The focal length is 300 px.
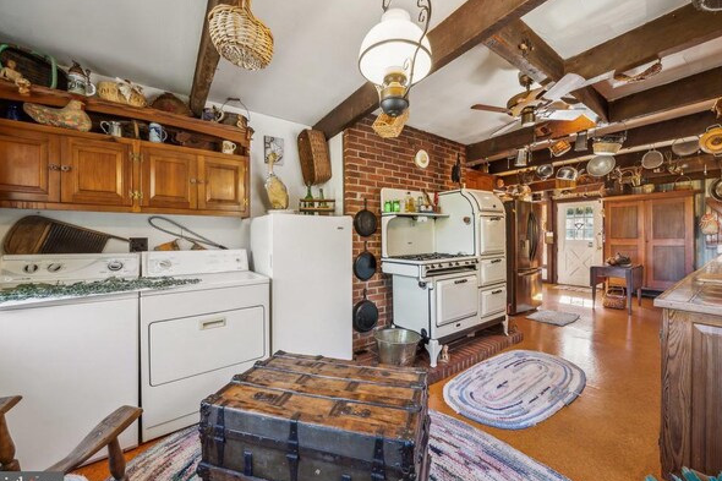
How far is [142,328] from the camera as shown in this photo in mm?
1885

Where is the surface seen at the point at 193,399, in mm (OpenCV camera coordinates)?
(-1100, 1053, 2050)

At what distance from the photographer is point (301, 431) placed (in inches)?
43.2

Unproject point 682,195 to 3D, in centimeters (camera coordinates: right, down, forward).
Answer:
(609, -86, 549)

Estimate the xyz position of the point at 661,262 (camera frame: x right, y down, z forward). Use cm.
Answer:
(593, 43, 573)

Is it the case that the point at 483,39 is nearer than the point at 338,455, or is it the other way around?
the point at 338,455

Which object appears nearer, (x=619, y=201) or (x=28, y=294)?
(x=28, y=294)

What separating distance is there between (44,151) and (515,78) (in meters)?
3.41

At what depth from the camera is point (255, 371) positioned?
1510 mm

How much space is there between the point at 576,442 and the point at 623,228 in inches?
244

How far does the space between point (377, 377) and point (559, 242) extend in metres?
7.58

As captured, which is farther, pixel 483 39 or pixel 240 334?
pixel 240 334

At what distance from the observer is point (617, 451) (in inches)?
67.8

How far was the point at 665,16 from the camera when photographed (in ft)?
5.92

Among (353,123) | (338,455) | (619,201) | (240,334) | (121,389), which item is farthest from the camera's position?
(619,201)

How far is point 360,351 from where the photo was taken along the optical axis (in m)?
3.18

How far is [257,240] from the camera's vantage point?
107 inches

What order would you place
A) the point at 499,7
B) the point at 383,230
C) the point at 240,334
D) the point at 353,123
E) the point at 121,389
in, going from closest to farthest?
the point at 499,7 < the point at 121,389 < the point at 240,334 < the point at 353,123 < the point at 383,230

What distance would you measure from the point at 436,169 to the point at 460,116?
0.80m

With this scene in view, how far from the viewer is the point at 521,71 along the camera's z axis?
218cm

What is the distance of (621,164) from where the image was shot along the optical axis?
191 inches

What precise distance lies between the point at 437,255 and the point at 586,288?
534cm

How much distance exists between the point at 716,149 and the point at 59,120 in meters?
5.23
